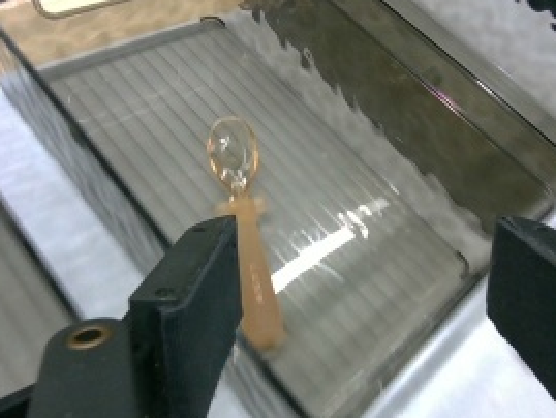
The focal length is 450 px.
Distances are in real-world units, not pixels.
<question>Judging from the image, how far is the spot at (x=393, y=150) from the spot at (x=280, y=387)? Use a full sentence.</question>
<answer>Going straight from the spot at (x=393, y=150) to the spot at (x=280, y=387) covers 17.4 centimetres.</answer>
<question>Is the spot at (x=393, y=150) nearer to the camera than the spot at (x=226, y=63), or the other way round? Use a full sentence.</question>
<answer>From the camera's viewpoint, the closer of the spot at (x=226, y=63) and the spot at (x=393, y=150) is the spot at (x=393, y=150).</answer>
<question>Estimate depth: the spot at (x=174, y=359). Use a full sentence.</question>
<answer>The camera is separated from the spot at (x=174, y=359) by 6.9 centimetres.</answer>
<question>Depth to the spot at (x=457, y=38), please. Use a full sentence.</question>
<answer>The z-distance from the camera to the spot at (x=457, y=38) is 38.5 centimetres.</answer>
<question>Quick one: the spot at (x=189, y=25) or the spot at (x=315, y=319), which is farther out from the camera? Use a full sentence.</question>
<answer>Ranking the spot at (x=315, y=319) and the spot at (x=189, y=25) by depth, the farther comes out as the spot at (x=189, y=25).</answer>
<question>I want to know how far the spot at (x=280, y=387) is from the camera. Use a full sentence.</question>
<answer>The camera's distance to the spot at (x=280, y=387) comes out to 13.3 centimetres.</answer>
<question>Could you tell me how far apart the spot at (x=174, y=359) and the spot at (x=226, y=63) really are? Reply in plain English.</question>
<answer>Straight-line distance, the spot at (x=174, y=359) to the spot at (x=226, y=63): 27.8 centimetres.</answer>
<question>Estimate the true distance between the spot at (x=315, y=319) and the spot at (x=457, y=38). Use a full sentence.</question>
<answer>A straight line from the spot at (x=315, y=319) to the spot at (x=457, y=38) would be 29.8 centimetres long.</answer>
